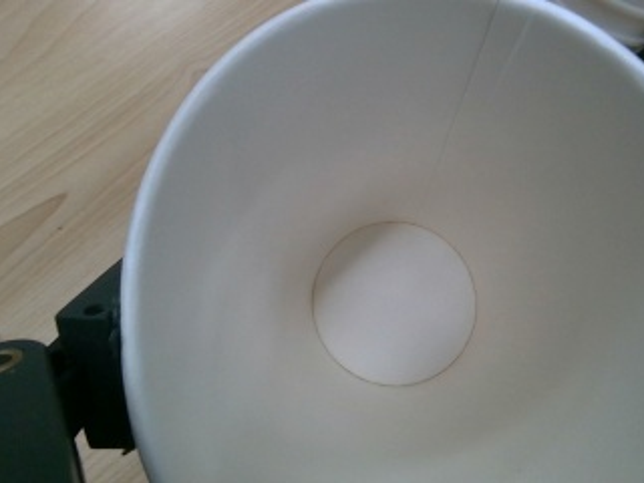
distance from camera to the surface at (166, 109) (cm)? Answer: 18.4 cm
I want to know how far the surface at (71, 186) is from the camera. Measure in cm. Answer: 17.5 cm
Checking: how far is the surface at (67, 35) from my camera right now (cm)? Answer: 19.3 cm
